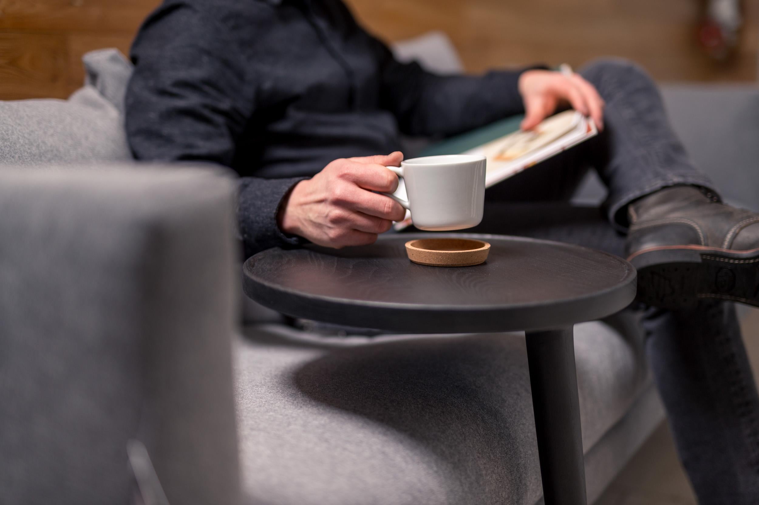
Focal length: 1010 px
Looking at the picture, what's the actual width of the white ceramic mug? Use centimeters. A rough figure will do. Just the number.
8
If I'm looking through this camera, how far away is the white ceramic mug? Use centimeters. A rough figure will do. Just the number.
111
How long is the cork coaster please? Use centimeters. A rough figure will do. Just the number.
9
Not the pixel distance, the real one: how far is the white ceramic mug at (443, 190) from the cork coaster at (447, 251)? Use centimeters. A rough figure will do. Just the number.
8
